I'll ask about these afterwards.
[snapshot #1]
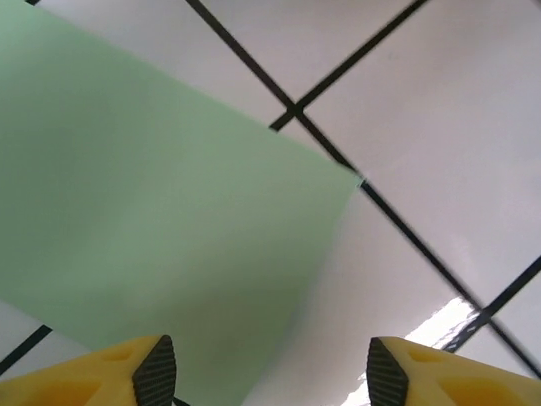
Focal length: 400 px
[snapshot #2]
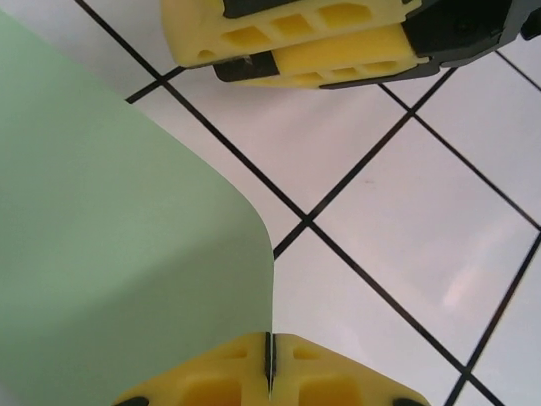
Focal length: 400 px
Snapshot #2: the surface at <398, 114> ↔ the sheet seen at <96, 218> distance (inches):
7
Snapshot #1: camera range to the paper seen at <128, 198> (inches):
6
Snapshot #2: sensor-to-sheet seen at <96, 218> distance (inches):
6
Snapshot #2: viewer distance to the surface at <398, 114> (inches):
9
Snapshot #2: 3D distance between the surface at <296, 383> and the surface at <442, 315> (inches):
6
